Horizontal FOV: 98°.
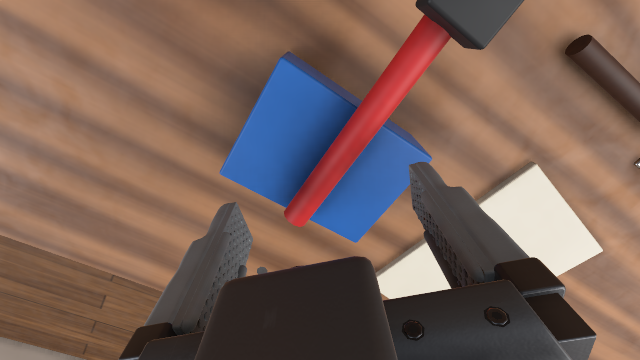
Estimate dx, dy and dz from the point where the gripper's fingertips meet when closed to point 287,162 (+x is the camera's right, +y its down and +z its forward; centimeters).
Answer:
(-2.5, -2.6, 3.3)

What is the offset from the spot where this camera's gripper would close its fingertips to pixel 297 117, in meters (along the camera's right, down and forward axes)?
(-0.017, -0.053, 0.018)

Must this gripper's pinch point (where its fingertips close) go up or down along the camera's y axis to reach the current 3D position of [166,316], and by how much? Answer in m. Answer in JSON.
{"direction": "down", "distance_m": 0.032}

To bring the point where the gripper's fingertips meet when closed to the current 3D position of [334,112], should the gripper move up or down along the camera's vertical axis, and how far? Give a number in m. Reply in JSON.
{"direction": "up", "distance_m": 0.056}

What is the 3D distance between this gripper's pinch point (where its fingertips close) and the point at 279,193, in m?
0.06

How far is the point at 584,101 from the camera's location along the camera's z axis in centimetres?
22.4

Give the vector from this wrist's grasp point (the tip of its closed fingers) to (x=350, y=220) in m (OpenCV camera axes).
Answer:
(0.020, 0.018, 0.057)

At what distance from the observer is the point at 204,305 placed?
0.10 meters

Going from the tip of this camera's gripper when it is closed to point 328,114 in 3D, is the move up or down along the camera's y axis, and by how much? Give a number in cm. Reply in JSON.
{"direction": "up", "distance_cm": 5.5}

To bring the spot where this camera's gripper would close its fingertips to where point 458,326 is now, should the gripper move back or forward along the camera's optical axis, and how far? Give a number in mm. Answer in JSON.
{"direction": "back", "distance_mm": 98}

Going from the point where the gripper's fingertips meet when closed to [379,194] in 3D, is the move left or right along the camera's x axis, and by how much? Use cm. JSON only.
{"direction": "right", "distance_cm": 4.0}

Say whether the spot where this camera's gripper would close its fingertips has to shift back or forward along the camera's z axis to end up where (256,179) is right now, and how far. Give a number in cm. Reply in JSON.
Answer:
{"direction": "forward", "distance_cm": 3.9}

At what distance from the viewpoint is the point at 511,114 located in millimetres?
228

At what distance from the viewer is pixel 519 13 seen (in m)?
0.19

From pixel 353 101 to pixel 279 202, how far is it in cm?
8.9

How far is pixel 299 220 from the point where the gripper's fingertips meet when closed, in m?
0.04

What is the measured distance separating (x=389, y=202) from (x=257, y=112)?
0.372 feet

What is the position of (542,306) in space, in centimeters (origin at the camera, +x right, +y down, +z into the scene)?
(5.5, 3.1, 6.9)

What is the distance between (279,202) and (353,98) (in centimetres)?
9.2

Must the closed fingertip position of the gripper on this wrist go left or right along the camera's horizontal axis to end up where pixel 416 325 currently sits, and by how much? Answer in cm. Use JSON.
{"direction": "right", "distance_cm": 1.8}
